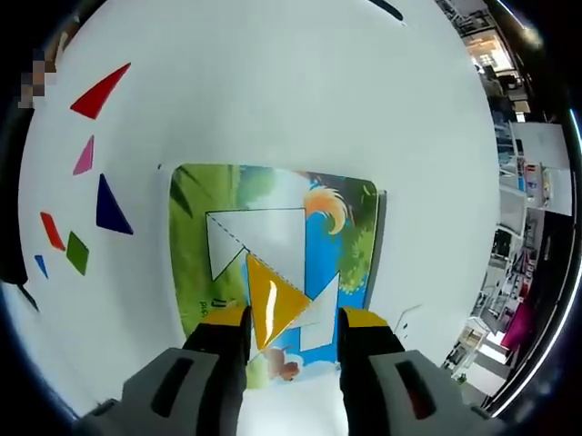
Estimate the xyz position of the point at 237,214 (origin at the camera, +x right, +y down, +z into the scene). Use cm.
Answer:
(-3.4, -0.3, 11.3)

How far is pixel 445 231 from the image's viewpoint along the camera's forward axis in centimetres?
23.3

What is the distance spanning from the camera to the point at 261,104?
125 mm

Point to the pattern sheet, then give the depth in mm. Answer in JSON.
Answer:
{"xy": [195, 236], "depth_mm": 106}

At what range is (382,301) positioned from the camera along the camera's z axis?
0.646 feet

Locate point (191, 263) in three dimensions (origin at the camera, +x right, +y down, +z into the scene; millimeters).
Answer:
(-63, 28, 106)

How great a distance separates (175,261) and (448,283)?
1.416ft

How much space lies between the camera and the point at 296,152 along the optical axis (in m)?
0.140

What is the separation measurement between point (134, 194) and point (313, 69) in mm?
180

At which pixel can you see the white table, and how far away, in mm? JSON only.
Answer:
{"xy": [273, 91], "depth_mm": 126}

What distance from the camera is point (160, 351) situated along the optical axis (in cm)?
12.1

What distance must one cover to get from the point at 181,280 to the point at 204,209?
0.160ft

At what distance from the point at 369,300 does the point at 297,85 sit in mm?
196

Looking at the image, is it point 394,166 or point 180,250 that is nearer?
point 180,250

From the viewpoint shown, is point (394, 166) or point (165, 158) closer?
point (165, 158)

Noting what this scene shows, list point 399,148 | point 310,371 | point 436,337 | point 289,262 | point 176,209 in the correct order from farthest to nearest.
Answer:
1. point 436,337
2. point 399,148
3. point 310,371
4. point 289,262
5. point 176,209

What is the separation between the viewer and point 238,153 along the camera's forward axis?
0.415 feet

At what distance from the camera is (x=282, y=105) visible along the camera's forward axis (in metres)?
0.131

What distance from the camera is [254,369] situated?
12.7 cm
